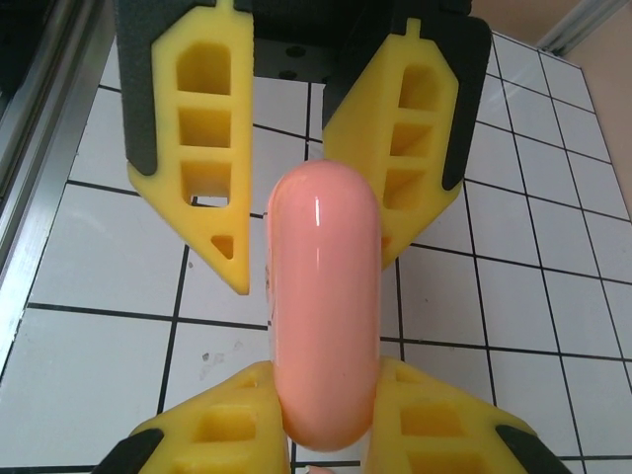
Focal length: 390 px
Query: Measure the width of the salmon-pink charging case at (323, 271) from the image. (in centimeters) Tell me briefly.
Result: 2.1 centimeters, roughly.
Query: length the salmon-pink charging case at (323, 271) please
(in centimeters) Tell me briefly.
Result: around 5.5 centimeters
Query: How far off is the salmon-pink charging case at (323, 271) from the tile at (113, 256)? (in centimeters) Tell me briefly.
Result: 27.8 centimeters or so.
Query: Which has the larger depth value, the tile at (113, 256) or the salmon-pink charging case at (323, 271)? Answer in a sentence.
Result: That's the tile.
